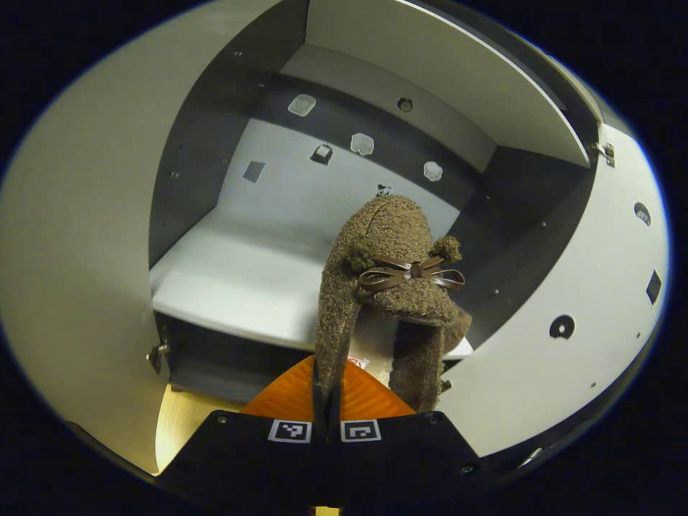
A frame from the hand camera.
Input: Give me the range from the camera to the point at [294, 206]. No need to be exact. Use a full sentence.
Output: The z-distance from the camera to the point at [294, 206] is 298 mm.
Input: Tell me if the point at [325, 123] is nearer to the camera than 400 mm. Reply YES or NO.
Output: YES.
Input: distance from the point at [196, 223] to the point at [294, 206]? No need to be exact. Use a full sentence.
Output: The straight-line distance between the point at [196, 223] and the point at [294, 206] is 133 mm.
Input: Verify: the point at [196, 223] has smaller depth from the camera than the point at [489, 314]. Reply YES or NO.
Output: YES.
